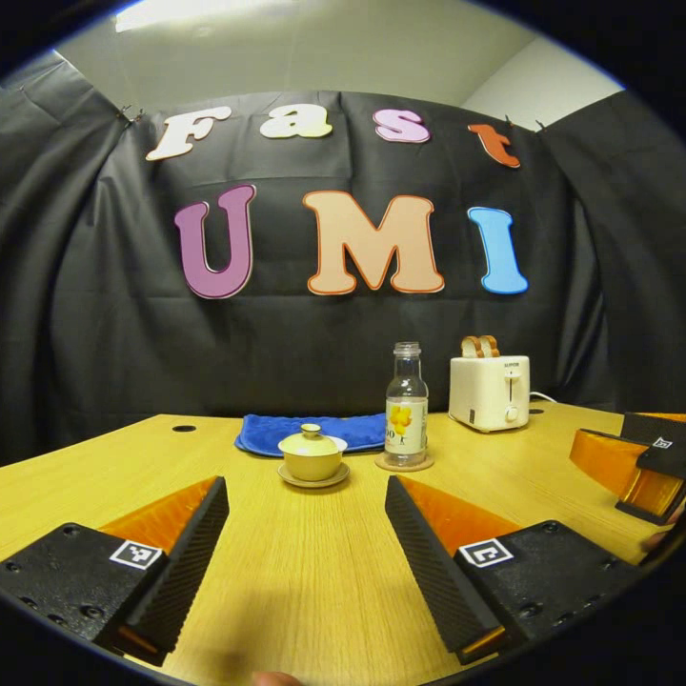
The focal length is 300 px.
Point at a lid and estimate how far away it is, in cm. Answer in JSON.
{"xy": [304, 444], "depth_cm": 34.5}
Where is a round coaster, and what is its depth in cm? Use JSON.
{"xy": [380, 458], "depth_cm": 43.1}
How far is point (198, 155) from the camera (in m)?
0.74
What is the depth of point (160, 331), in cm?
76.3
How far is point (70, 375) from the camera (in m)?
0.64
